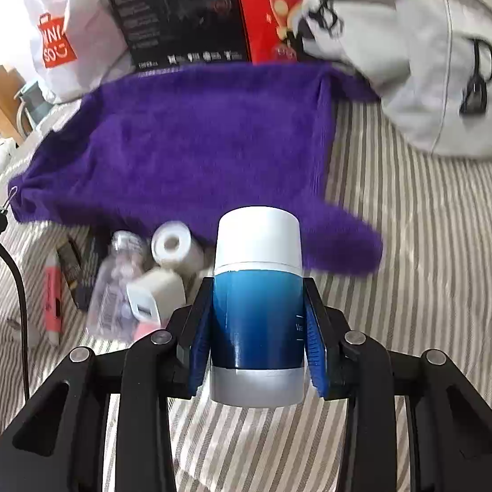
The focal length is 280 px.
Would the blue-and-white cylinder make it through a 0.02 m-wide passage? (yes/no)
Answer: No.
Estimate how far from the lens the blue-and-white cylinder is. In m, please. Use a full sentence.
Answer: Looking through the camera, the blue-and-white cylinder is about 0.089 m away.
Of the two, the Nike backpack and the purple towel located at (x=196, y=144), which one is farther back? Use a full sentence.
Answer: Seen from the camera, of the Nike backpack and the purple towel located at (x=196, y=144) the further one is the purple towel.
